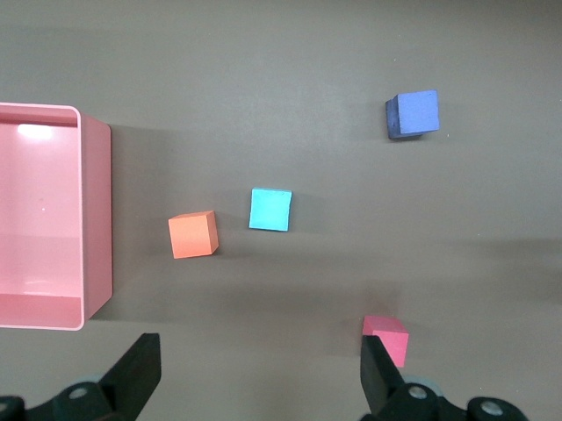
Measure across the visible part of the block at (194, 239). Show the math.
Real size ~ 6.8 cm
Endpoints: (191, 213), (196, 256)
Apparent size = sqrt((196 - 191)**2 + (256 - 213)**2) = 43 px
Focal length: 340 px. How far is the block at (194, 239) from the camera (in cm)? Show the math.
Depth = focal length * real size / apparent size = 340 * 6.8 / 43 = 53.8 cm
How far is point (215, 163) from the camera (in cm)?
56.8
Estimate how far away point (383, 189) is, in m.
0.57
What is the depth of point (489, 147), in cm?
56.5
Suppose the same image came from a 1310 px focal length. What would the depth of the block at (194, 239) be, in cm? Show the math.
Depth = focal length * real size / apparent size = 1310 * 6.8 / 43 = 207.2 cm
